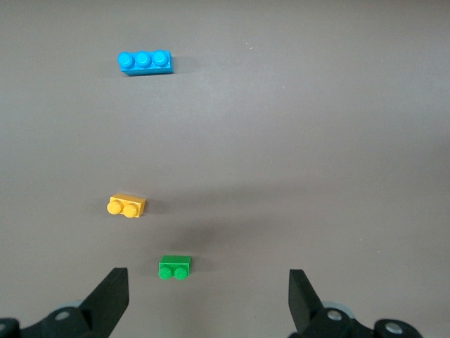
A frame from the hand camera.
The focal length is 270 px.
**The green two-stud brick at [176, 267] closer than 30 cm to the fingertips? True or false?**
false

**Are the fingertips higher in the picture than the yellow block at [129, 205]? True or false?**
False.

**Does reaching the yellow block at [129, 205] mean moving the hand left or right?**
Left, judging by the image.

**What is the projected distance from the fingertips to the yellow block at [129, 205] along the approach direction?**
Approximately 0.371 m.

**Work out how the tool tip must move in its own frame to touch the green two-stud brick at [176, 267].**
Shift 0.097 m left, 0.172 m down and 0.391 m forward.

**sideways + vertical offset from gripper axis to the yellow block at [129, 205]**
In the gripper frame, pointing the fingers straight at the yellow block at [129, 205] calls for a shift of 0.184 m left and 0.037 m down.

